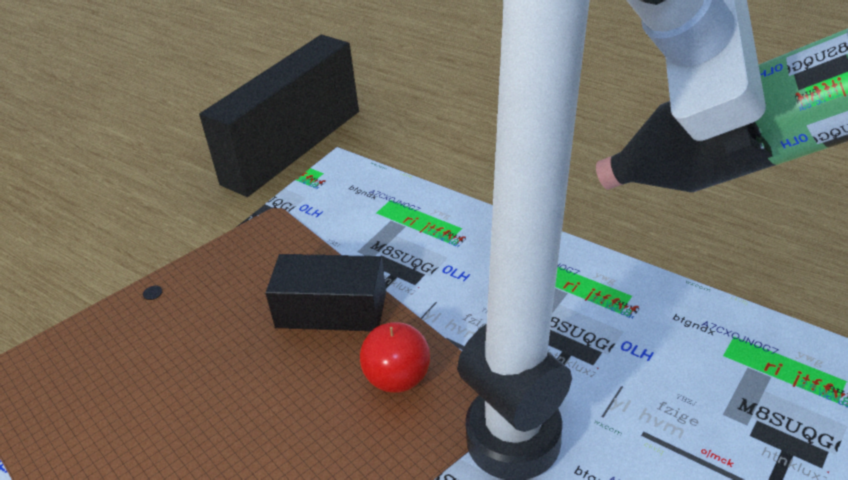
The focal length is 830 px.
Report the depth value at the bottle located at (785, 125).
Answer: 684 millimetres
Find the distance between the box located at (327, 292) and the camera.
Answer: 841 millimetres
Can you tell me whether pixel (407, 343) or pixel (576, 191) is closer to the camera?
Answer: pixel (407, 343)
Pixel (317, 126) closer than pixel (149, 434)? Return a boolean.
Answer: false
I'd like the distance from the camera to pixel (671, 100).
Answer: 646 millimetres
